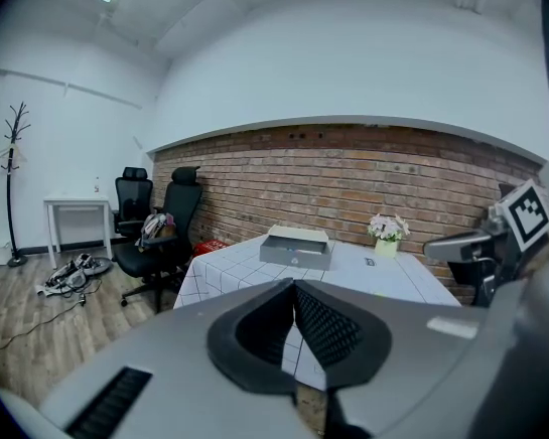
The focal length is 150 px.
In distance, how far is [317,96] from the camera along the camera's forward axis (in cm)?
65.4

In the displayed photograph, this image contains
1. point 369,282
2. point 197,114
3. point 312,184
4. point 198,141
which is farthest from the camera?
point 198,141

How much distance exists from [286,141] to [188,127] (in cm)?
104.0

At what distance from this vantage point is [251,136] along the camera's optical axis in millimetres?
1051

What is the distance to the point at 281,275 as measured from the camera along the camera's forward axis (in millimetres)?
441

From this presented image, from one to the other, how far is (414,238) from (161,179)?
2.705 metres

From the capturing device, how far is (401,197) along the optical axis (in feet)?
2.106

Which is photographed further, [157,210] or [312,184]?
[157,210]

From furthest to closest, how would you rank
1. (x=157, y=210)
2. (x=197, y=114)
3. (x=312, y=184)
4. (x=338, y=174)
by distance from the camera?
(x=157, y=210)
(x=197, y=114)
(x=312, y=184)
(x=338, y=174)

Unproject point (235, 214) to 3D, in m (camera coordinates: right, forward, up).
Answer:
(-0.308, 1.180, 0.033)

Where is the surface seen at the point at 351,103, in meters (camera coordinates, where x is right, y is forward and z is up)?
(0.381, 0.581, 0.585)

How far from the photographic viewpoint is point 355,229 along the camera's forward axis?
0.778 metres

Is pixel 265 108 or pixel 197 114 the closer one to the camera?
pixel 265 108

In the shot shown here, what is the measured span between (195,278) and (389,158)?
1037 millimetres

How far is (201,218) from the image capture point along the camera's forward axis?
1.396m

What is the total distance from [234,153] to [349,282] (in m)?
1.167

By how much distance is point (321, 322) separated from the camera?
0.076m

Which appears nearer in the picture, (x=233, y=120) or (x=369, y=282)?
(x=369, y=282)

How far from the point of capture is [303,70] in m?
0.661

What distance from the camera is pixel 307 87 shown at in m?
0.670

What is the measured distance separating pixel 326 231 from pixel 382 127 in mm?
687

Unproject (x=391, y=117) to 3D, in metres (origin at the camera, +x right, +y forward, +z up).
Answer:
(0.556, 0.509, 0.484)

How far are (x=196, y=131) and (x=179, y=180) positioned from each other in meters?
0.470
